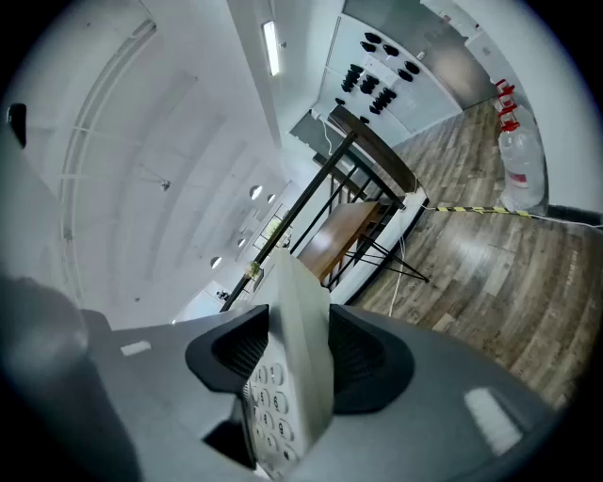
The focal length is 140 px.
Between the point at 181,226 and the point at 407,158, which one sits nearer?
the point at 407,158

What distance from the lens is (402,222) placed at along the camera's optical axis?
1756 mm

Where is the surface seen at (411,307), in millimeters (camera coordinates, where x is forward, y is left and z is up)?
(1108, -1113, -681)

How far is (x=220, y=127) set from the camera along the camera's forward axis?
374.2cm

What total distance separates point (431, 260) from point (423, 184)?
154.1 cm

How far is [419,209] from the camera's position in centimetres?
160.0

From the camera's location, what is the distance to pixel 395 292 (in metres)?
1.385

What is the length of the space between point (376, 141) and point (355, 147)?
4006mm

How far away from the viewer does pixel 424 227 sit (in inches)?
58.37

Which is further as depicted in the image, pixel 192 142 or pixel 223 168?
pixel 223 168

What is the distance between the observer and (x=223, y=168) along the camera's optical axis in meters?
5.289

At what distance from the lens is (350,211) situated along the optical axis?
1.148 metres

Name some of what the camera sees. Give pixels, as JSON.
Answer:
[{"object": "keypad", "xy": [268, 405]}, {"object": "telephone", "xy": [287, 377]}]

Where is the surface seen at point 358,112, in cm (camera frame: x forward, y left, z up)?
(366.4, -203.1, 424.4)

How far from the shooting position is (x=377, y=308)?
4.793 feet

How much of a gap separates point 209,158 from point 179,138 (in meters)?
1.564

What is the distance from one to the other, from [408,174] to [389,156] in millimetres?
409

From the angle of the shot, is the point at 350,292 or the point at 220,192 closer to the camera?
the point at 350,292
